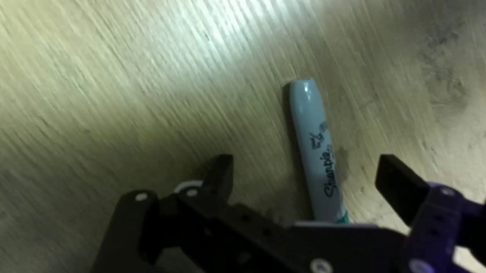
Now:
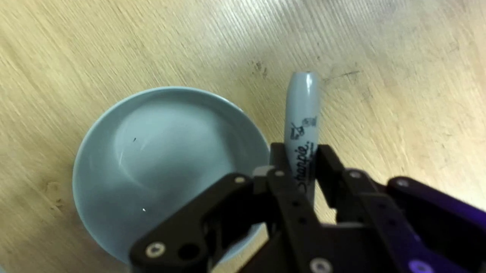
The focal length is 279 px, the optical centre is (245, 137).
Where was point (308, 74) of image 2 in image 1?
moved
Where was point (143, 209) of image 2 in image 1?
out of view
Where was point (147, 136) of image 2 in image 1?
out of view
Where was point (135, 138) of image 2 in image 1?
out of view
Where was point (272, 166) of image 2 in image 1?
on the gripper
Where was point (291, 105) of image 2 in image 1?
moved
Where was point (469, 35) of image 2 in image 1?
out of view
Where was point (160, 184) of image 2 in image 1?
out of view
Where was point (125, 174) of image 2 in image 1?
out of view
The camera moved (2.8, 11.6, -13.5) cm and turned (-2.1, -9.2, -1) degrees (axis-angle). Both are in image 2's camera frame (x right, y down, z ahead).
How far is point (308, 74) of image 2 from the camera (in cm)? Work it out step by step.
In image 1: it moved, so can't triangulate
Depth: about 15.8 cm
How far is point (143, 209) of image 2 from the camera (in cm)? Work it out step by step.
In image 1: out of view, so can't triangulate
Depth: about 31.0 cm
